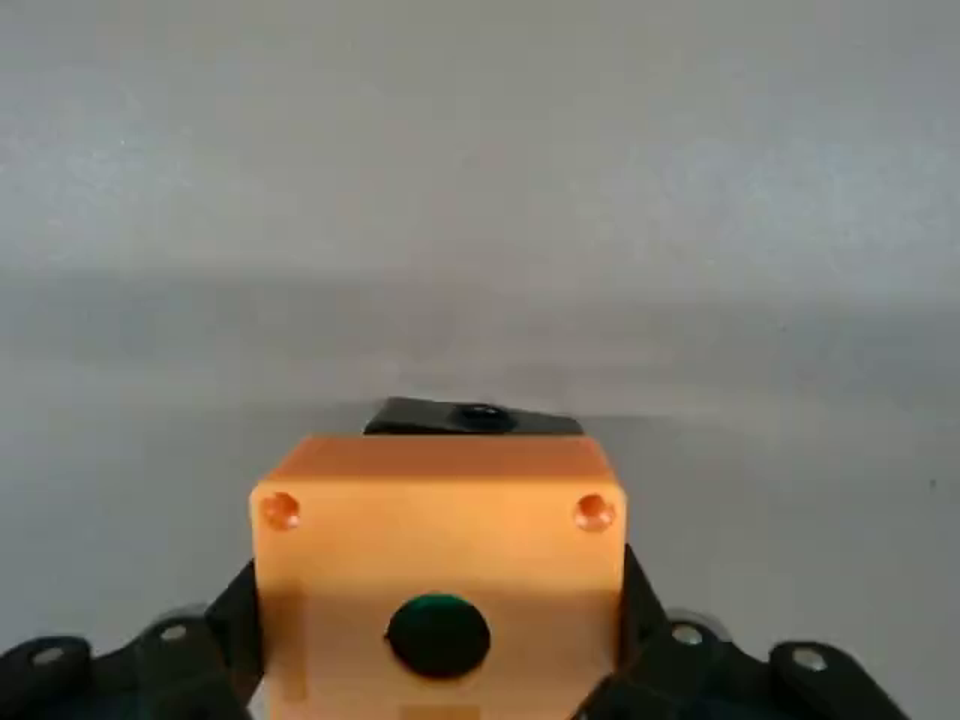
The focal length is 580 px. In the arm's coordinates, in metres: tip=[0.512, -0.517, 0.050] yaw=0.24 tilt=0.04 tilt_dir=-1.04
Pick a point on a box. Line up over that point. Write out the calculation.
Box: pixel (440, 600)
Going straight down, the gripper lands at: (451, 557)
Gap right in the image ≈ -0.001 m
Gap up in the image ≈ 0.009 m, after correcting for the viewing angle (in raw pixels, the point is below the landing spot)
Image right, in the arm's axes = (cos(yaw), sin(yaw)) = (cos(0.24), sin(0.24)) = (0.971, 0.238)
Image up, in the arm's axes = (-sin(yaw), cos(yaw)) = (-0.238, 0.971)
Move = gap right · image right + gap up · image up = -0.001 · (0.971, 0.238) + 0.009 · (-0.238, 0.971) = (-0.003, 0.009) m
Target = tip + move = (0.512, -0.517) + (-0.003, 0.009) = (0.509, -0.508) m
Length of the move = √((-0.003)² + 0.009²) = 0.009 m
Lined up to begin with (within 0.02 m)? 0.009 < 0.02, so yes
